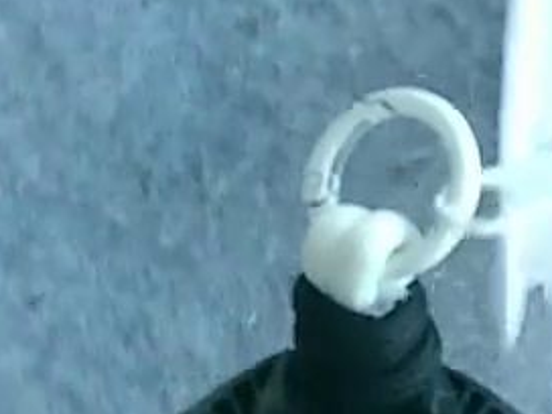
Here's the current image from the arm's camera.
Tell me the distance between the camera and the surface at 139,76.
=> The surface at 139,76 lies at roughly 30.0 cm from the camera.
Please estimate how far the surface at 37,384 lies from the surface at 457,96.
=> Straight-line distance, the surface at 37,384 to the surface at 457,96: 15.6 cm.
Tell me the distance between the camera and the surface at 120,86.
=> Looking through the camera, the surface at 120,86 is about 29.9 cm away.
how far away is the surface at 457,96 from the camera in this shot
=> Along the camera's viewing axis, the surface at 457,96 is 30.0 cm out.
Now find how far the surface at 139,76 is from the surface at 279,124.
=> The real-world distance between the surface at 279,124 and the surface at 139,76 is approximately 4.7 cm.
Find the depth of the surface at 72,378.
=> The camera depth at the surface at 72,378 is 27.1 cm.
